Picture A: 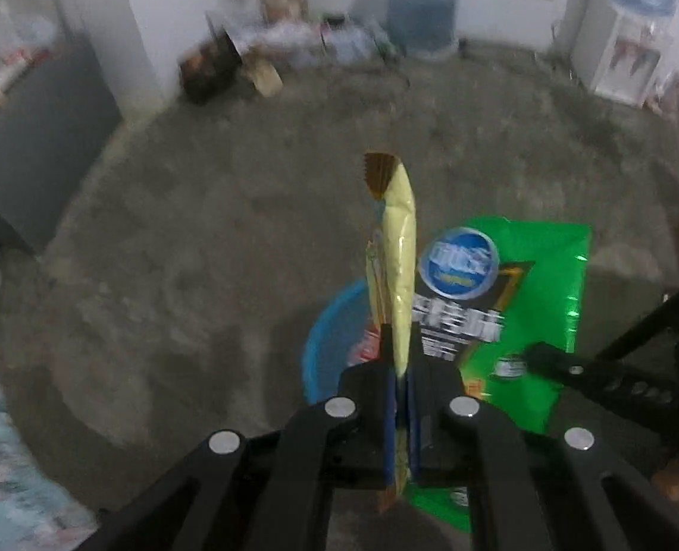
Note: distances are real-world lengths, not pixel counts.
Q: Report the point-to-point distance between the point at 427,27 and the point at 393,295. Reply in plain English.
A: roughly 1165 mm
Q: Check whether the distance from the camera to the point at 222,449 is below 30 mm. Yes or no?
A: No
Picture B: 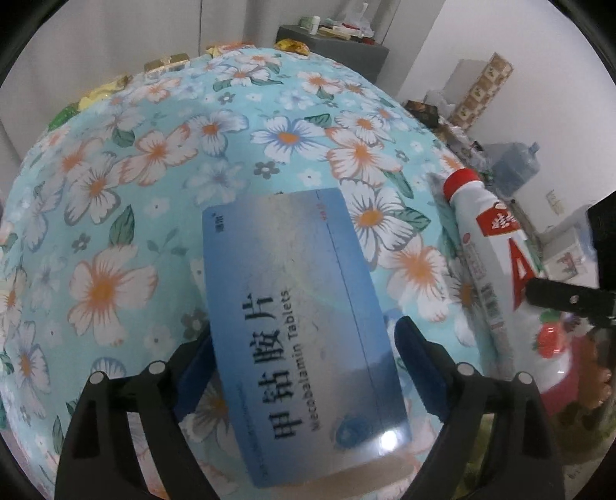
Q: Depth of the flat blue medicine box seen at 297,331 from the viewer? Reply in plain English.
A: Depth: 80 mm.
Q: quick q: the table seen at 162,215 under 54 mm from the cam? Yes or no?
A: No
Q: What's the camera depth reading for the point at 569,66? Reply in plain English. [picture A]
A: The camera is 986 mm from the point at 569,66.
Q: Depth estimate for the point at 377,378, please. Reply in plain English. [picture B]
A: 76 mm from the camera.
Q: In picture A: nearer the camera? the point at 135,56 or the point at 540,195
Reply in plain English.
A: It looks like the point at 540,195 is nearer.
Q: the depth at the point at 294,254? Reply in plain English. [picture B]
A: It's roughly 91 mm from the lens.
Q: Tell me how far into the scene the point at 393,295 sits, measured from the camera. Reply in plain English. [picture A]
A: The camera is 101 mm from the point at 393,295.
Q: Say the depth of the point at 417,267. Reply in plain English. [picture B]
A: Approximately 141 mm.
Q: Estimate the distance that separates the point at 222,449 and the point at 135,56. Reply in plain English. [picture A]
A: That's roughly 1235 mm.
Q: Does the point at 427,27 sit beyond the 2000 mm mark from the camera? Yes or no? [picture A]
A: No
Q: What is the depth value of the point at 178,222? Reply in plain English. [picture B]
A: Approximately 124 mm.
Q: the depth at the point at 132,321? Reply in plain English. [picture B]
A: 94 mm or so.
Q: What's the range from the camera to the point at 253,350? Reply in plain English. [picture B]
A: It's roughly 76 mm from the lens.
